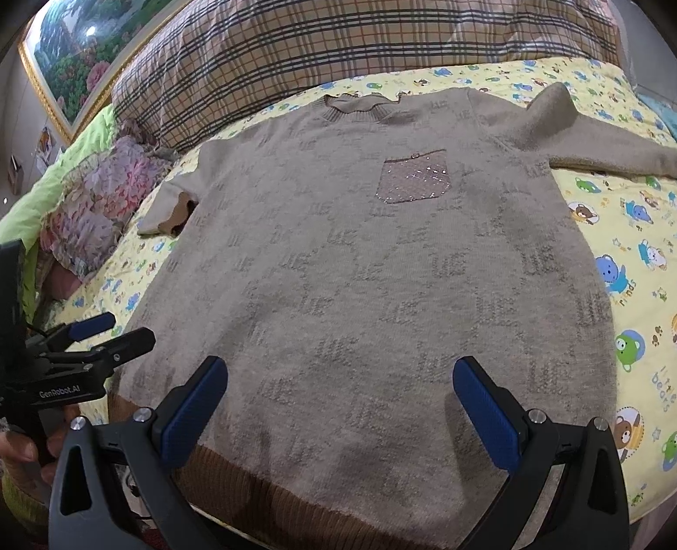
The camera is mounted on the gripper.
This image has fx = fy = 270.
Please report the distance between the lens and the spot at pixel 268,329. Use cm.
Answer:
19.9cm
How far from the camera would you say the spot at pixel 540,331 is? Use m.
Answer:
0.124m
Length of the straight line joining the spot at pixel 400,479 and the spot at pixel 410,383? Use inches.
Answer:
2.2in
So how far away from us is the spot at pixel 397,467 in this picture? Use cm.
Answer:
11.1cm
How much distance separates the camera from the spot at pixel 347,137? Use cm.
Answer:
33.8cm
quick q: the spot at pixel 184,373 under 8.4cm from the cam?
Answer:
no
